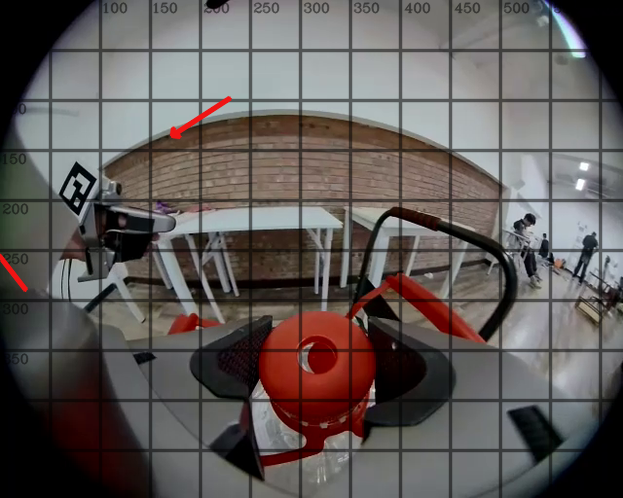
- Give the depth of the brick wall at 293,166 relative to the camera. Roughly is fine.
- Somewhere near 100 cm.
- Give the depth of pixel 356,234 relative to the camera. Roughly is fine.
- I'd estimate 128 cm.
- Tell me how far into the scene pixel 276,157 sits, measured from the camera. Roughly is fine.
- Pixel 276,157 sits about 95 cm away.
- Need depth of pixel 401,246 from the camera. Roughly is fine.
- The depth is 139 cm.
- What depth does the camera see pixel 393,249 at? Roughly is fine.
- 139 cm or so.
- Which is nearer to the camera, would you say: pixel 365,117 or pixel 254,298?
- The closer one is pixel 365,117.
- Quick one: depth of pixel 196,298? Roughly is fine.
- Depth: 112 cm.
